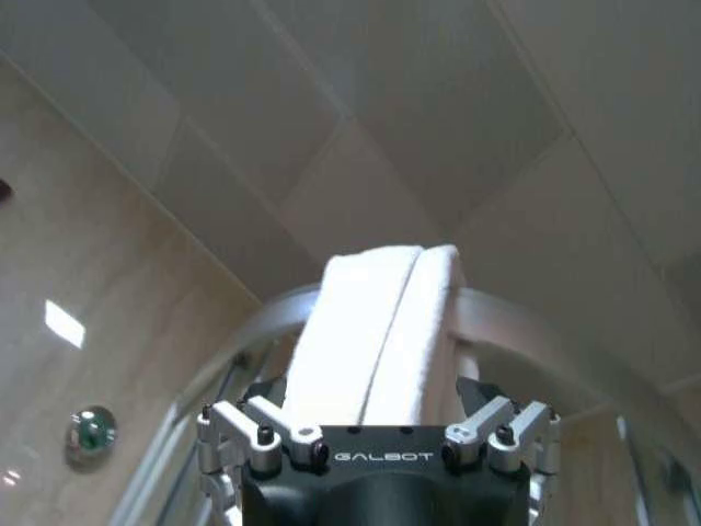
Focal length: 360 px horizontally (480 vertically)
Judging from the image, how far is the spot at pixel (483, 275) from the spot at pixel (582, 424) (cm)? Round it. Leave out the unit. 46
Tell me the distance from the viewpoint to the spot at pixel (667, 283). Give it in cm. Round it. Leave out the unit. 72
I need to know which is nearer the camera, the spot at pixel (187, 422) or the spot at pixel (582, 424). spot at pixel (187, 422)
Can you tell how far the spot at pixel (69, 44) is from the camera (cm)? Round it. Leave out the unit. 85
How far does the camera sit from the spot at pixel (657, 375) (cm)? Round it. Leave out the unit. 83
